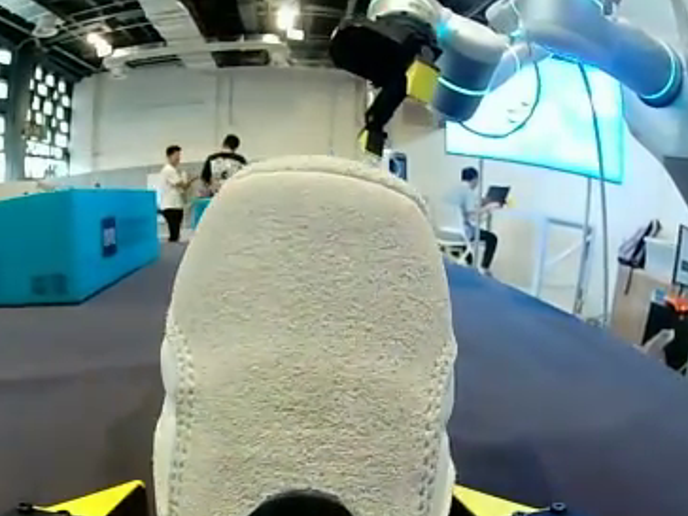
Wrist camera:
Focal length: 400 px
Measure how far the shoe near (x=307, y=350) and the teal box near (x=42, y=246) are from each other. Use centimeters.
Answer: approx 47.4 cm
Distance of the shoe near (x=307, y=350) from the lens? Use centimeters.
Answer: Depth: 5.8 cm.
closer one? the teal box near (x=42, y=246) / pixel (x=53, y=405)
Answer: Pixel (x=53, y=405) is closest.
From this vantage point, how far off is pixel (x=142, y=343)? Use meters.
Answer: It's roughly 0.292 m from the lens.
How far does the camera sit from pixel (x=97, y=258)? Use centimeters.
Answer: Depth: 44.9 cm.
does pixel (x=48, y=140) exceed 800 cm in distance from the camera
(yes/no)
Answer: no
